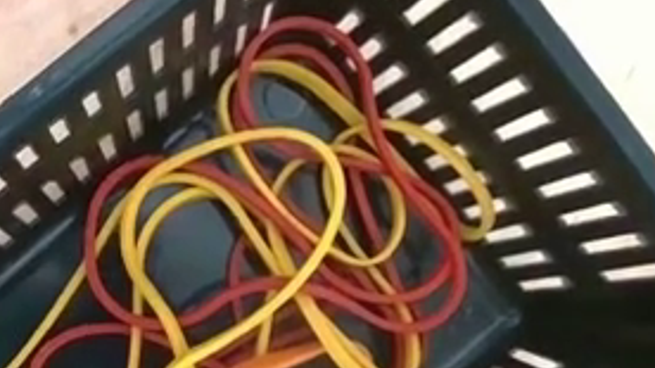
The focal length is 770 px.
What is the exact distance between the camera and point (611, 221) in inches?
6.09

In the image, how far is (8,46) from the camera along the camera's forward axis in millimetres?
165

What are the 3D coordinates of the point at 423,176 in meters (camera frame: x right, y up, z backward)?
(0.021, 0.001, -0.182)

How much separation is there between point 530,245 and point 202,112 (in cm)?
7.8

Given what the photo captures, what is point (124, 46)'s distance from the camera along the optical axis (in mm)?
120

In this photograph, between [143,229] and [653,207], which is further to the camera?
[143,229]

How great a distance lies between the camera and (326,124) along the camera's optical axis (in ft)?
0.60

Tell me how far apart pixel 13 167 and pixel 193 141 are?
0.06 m

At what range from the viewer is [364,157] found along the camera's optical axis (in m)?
0.18

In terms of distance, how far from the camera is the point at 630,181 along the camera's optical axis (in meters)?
0.15

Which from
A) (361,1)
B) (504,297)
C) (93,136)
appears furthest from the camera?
(504,297)

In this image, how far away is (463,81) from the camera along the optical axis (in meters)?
0.16

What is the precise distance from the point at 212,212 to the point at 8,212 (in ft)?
0.16

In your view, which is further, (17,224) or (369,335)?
(369,335)

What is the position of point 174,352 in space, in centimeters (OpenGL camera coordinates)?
(-3.2, -3.5, -15.5)

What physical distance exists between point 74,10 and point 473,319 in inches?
4.62

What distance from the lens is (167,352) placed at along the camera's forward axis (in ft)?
0.54

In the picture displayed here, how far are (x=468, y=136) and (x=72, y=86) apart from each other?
0.08m

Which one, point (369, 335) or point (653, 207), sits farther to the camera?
point (369, 335)

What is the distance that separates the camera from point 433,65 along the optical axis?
0.16 metres

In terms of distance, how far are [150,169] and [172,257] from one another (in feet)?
0.07

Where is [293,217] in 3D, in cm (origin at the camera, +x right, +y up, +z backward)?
(-0.8, -0.8, -16.8)

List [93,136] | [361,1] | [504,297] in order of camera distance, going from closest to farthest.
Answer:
[93,136] → [361,1] → [504,297]
